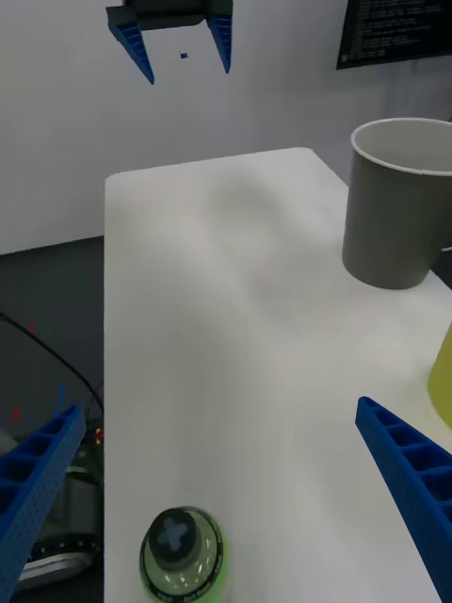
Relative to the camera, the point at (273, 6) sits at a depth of 153 cm.
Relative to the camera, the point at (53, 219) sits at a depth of 189 cm.
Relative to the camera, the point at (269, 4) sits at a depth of 153 cm.
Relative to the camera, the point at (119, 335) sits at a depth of 60 cm.
